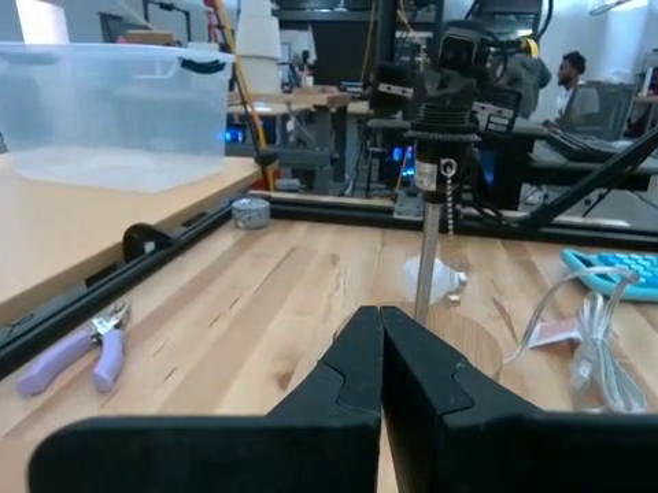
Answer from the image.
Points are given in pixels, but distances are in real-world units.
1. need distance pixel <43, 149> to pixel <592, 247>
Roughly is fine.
92 cm
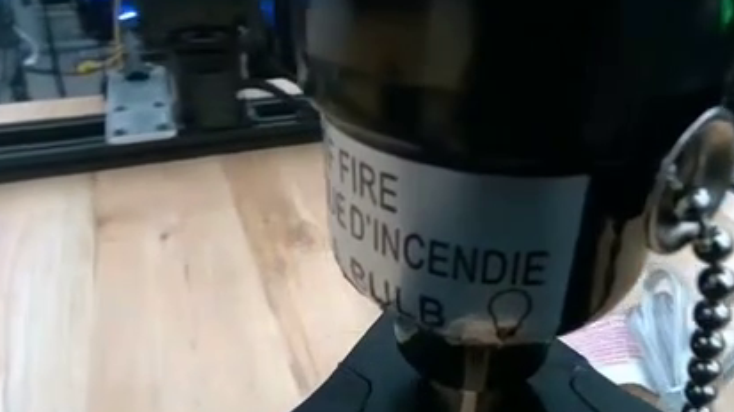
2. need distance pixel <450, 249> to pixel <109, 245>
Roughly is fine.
32 cm
